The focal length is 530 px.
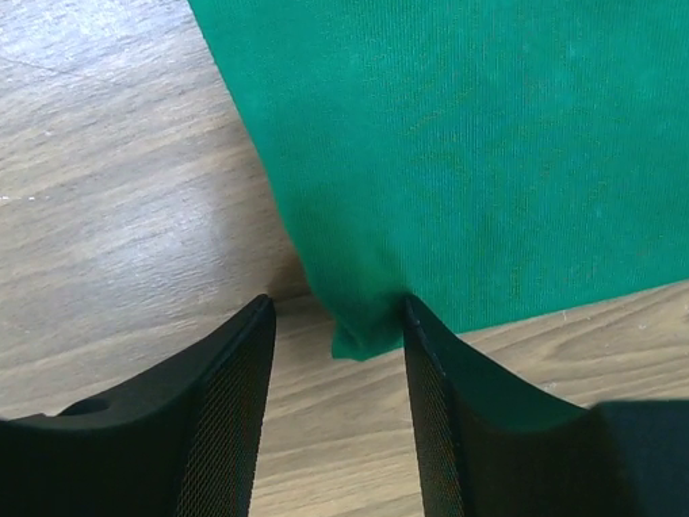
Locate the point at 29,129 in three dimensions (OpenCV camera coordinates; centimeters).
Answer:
(-7.6, -3.1, 12.7)

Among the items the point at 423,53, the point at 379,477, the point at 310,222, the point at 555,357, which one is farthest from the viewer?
the point at 379,477

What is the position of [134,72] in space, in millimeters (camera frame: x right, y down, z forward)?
(-49, -43, 122)

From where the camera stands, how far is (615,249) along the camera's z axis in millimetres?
148

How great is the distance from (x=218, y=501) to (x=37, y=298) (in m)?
0.09

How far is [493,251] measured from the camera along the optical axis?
0.14 metres

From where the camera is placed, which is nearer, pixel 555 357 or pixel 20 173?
pixel 20 173

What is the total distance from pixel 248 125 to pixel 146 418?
0.08 m

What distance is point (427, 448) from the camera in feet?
0.31

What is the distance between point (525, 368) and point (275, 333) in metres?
0.08

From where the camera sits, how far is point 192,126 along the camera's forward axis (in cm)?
12.9

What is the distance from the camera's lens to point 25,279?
0.15m

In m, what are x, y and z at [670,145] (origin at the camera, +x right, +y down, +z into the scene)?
(0.085, -0.029, 0.133)

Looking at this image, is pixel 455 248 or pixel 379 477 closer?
pixel 455 248

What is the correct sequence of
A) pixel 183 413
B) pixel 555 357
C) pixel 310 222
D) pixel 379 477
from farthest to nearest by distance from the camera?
pixel 379 477, pixel 555 357, pixel 310 222, pixel 183 413

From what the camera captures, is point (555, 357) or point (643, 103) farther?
point (555, 357)

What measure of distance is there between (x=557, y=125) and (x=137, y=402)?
0.365ft

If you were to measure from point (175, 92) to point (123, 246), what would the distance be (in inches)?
1.75

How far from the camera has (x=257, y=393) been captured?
121 millimetres

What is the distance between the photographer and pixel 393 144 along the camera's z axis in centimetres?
12.9

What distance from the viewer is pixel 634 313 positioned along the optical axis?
0.531 ft

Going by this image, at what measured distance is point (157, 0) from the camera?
116mm

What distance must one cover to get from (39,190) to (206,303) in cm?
5.1
